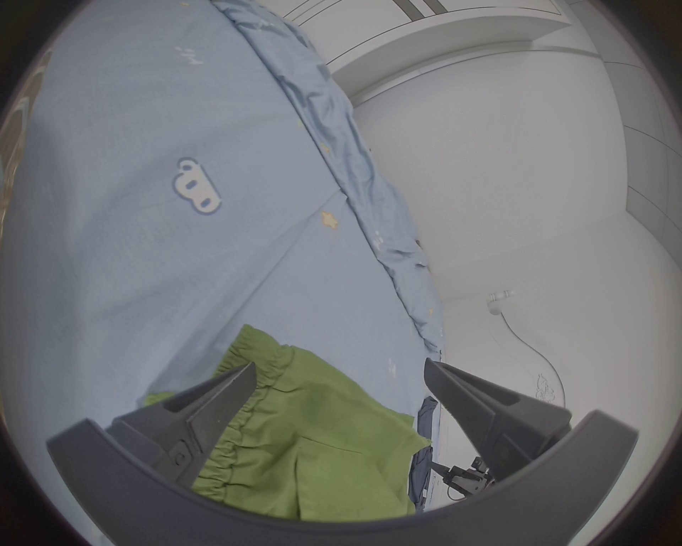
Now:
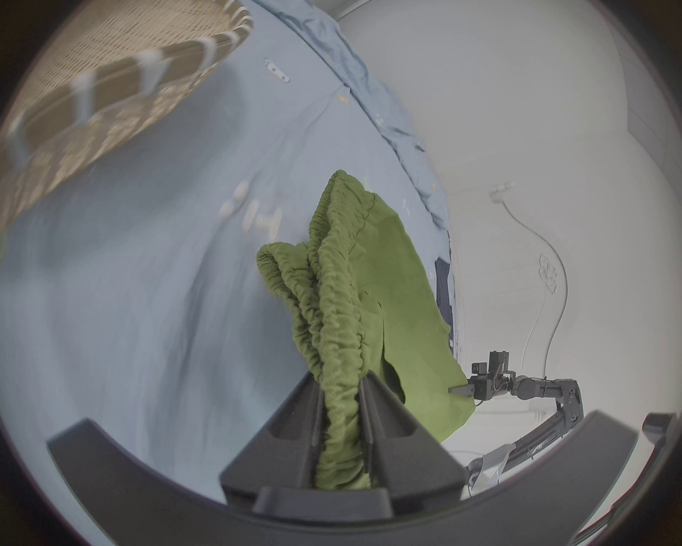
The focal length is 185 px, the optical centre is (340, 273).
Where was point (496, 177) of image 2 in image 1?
[495, 283]
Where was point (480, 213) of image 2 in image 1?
[476, 325]
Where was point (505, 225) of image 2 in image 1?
[502, 341]
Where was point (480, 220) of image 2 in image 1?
[476, 334]
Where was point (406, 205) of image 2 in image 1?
[394, 360]
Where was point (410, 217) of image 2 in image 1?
[395, 377]
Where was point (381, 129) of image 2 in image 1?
[378, 252]
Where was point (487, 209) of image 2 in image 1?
[484, 321]
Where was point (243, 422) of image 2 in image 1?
out of view
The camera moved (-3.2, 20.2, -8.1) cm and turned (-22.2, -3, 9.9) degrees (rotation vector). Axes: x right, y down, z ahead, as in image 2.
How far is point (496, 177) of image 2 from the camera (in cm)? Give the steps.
Match in image 1: (495, 283)
Lens distortion: too large to triangulate
Depth: about 105.6 cm
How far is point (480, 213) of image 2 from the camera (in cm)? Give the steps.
Match in image 1: (476, 325)
Lens distortion: too large to triangulate
Depth: about 103.4 cm
